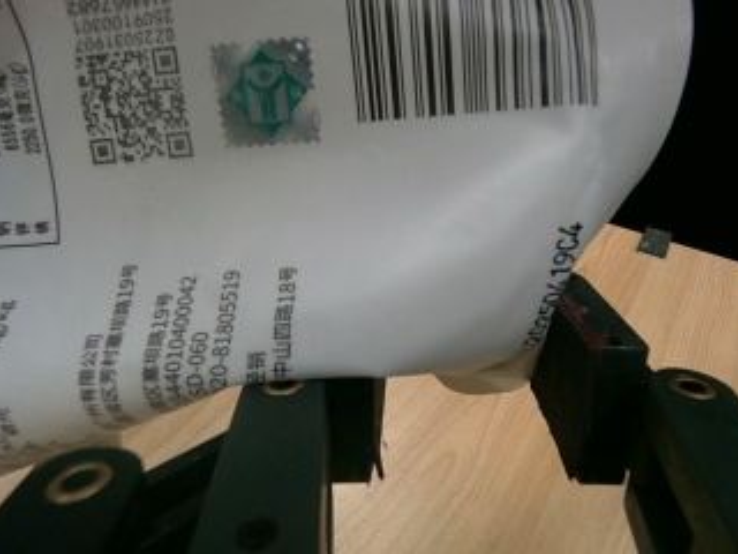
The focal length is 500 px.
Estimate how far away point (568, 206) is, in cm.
6.5
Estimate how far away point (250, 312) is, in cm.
6.4
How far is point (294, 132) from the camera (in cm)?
6.5
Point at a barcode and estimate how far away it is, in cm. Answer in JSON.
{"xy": [450, 56], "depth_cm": 6.1}
